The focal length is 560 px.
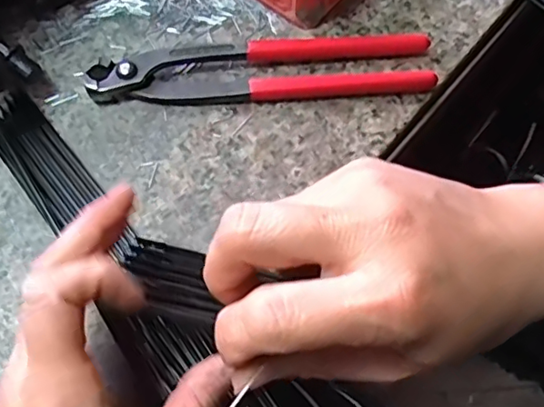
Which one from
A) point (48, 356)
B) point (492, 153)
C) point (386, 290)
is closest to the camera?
point (386, 290)

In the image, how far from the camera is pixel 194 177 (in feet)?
1.010

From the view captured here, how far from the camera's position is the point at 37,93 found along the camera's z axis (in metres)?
0.327

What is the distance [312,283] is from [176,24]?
0.779 ft

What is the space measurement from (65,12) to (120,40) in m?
0.043

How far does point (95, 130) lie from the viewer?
32.0cm

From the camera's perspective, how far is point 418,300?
159 millimetres

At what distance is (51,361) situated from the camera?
182 mm

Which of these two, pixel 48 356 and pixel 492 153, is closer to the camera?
pixel 48 356

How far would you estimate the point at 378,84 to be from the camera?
0.324 meters

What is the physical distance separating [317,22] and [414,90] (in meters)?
0.074

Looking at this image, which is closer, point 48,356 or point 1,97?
point 48,356

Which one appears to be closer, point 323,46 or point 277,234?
point 277,234

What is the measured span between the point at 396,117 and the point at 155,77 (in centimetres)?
14.1

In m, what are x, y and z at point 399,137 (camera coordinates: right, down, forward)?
(0.073, -0.038, 0.322)

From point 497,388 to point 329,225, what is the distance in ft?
3.257

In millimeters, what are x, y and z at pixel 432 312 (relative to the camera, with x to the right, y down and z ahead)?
(47, 32, 164)

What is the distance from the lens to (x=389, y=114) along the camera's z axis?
1.058 feet

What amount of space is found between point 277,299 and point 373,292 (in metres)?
0.027

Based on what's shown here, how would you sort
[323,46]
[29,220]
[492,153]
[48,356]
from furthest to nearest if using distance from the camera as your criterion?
[492,153] > [323,46] > [29,220] > [48,356]

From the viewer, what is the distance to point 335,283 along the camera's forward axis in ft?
0.531

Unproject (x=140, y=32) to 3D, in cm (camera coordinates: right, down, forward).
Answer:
(-8.0, -10.5, 34.4)

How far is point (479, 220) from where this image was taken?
0.192m
